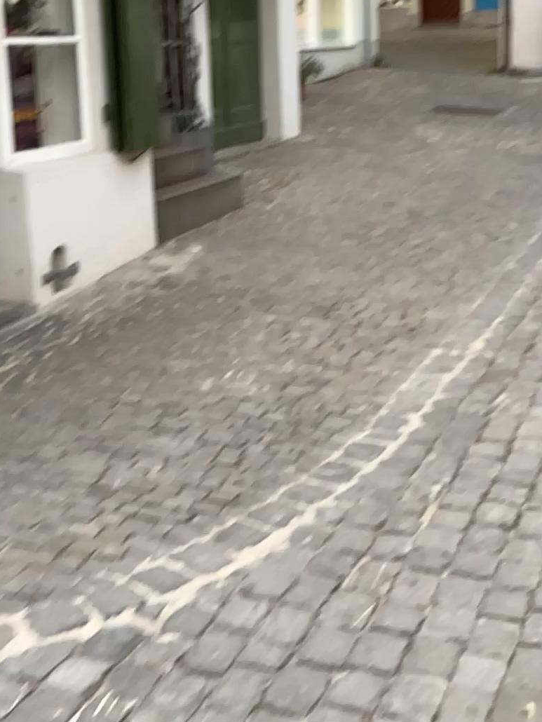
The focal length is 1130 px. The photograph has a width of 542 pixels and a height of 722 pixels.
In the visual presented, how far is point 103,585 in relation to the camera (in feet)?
9.66

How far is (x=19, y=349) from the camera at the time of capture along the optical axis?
479 centimetres

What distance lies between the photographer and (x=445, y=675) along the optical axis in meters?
2.52

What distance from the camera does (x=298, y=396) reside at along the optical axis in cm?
425

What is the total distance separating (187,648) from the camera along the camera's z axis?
2663 millimetres

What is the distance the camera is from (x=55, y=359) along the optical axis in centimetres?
467

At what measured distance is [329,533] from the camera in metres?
3.18

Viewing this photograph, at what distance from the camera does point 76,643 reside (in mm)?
2700

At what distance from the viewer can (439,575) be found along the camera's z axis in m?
2.93

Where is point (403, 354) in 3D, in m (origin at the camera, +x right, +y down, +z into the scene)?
(0.55, -0.03, 4.71)
